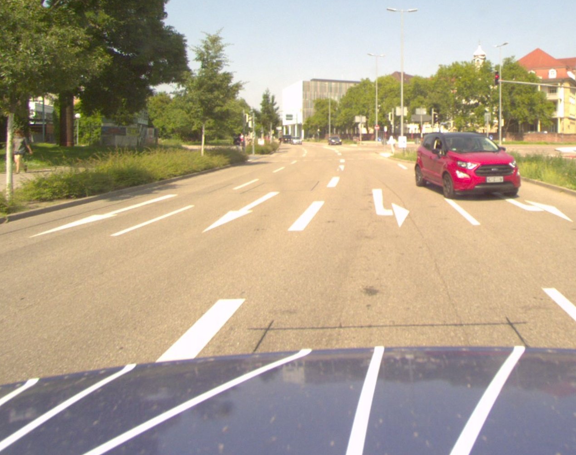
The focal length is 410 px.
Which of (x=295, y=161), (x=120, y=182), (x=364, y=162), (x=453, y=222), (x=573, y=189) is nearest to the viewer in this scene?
(x=453, y=222)

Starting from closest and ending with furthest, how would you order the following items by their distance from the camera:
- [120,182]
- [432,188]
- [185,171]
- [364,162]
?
[432,188]
[120,182]
[185,171]
[364,162]

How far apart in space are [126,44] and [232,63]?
5.89 m

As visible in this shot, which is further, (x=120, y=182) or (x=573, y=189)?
(x=120, y=182)

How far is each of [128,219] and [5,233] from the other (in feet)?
6.59

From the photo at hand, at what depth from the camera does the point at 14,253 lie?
7.67 m

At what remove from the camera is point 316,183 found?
1499 cm

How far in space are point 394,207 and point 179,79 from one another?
16110 mm

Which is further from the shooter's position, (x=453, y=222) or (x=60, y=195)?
(x=60, y=195)

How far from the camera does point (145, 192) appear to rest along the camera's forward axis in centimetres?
1469

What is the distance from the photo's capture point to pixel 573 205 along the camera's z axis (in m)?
8.20

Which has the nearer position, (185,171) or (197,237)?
(197,237)

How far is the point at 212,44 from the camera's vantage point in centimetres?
2104

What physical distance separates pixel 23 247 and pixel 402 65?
1209 inches

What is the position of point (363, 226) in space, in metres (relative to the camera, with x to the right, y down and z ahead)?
(1.46, -0.01, 7.76)

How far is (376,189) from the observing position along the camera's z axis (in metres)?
12.5

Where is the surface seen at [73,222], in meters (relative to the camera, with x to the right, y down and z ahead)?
(-4.35, -0.25, 10.18)

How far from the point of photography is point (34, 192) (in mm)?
11856

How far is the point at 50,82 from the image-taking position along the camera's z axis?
11.1 metres

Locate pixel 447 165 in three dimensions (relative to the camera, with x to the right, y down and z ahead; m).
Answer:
(3.88, -1.42, 9.38)

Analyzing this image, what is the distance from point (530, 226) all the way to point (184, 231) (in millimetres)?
6380

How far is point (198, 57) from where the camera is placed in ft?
68.5

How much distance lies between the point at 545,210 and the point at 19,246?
975 centimetres
